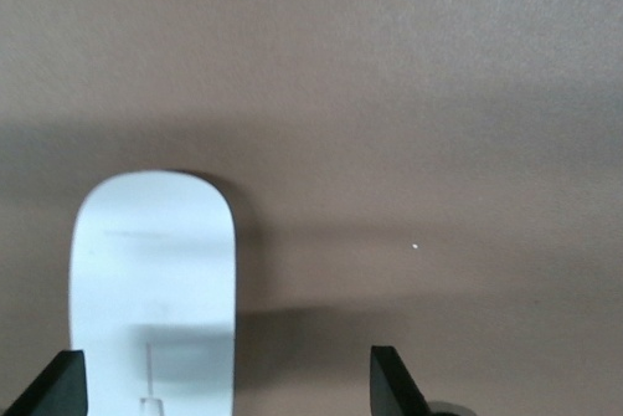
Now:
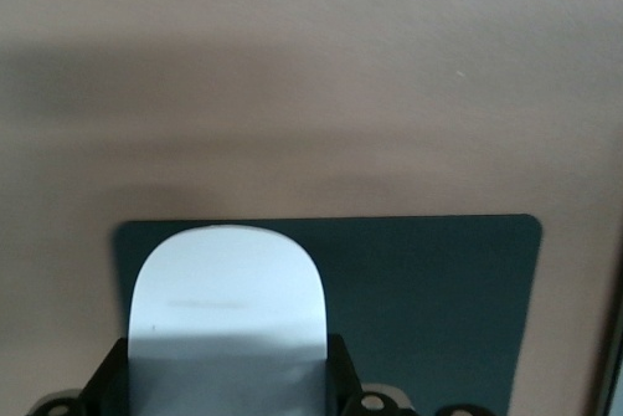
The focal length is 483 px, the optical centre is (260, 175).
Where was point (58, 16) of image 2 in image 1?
out of view
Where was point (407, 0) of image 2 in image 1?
out of view
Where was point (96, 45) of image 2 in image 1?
out of view
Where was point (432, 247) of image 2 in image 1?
out of view
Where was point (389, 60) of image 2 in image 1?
out of view
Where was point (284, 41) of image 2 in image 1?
out of view
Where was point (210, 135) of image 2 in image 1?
out of view
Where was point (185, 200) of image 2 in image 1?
out of view
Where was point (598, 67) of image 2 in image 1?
out of view
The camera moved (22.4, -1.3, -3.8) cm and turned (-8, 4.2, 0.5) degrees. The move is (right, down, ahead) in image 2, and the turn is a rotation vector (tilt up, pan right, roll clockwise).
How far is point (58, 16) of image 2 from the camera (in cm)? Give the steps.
In image 1: out of view, so can't triangulate
Depth by eye ~ 19.8 cm
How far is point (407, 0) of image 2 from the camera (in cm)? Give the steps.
In image 1: out of view, so can't triangulate
Depth by eye ~ 19.9 cm
